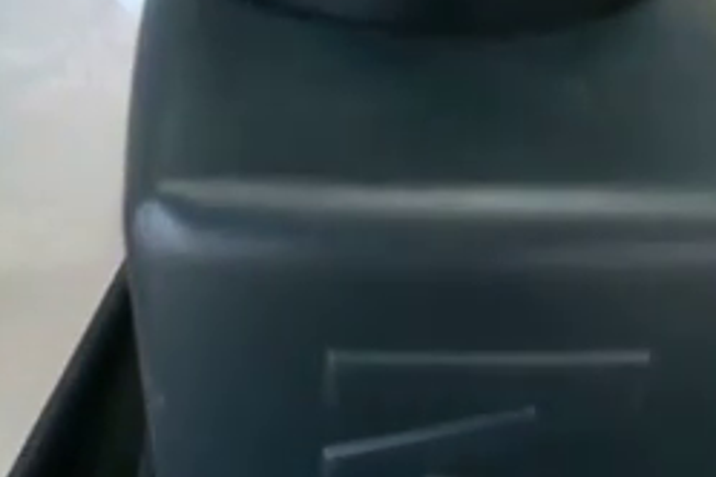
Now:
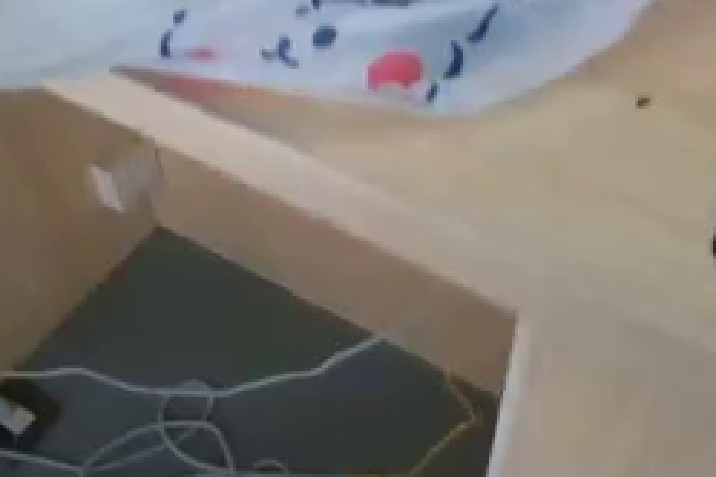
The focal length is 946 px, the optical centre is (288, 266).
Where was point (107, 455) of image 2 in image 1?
out of view
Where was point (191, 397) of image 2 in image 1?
out of view
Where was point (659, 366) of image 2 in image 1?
out of view
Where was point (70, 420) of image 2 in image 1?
out of view
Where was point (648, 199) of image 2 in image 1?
out of view
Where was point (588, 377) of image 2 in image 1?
out of view
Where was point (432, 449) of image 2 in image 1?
out of view
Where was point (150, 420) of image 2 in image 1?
out of view
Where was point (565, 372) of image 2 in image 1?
out of view
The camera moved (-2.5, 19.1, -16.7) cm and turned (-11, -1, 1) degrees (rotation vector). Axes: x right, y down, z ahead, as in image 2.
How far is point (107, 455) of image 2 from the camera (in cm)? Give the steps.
In image 1: out of view, so can't triangulate
Depth ≈ 123.2 cm
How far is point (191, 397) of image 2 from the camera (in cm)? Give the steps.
In image 1: out of view, so can't triangulate
Depth ≈ 125.5 cm
